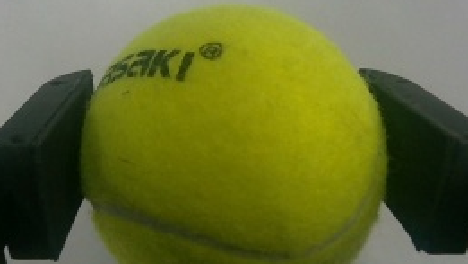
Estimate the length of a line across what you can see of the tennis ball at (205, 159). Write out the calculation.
Physical size ≈ 6.2 cm
Opposite edges: (81, 159), (386, 159)
Size in the image = 386 - 81 = 305 px
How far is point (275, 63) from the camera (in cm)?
7.1
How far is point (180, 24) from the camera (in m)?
0.081
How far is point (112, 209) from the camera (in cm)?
7.5
